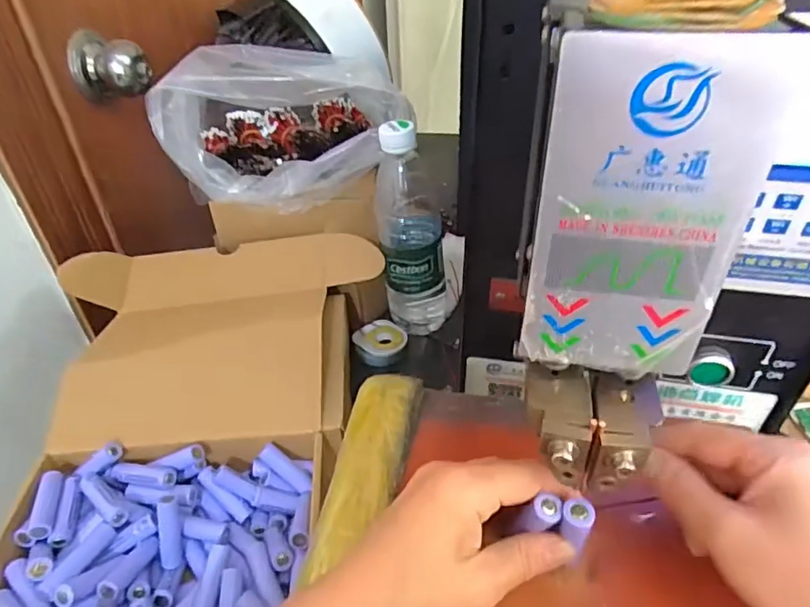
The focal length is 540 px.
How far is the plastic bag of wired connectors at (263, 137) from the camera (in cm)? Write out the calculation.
Edge pixels: (148, 90), (414, 119)
Physical size ≈ 28.2 cm
Size in pixels = √((414 − 148)² + (119 − 90)²) = 268 px
Depth = focal length × physical size / size in pixels = 540 × 28.2 / 268 = 56.8 cm
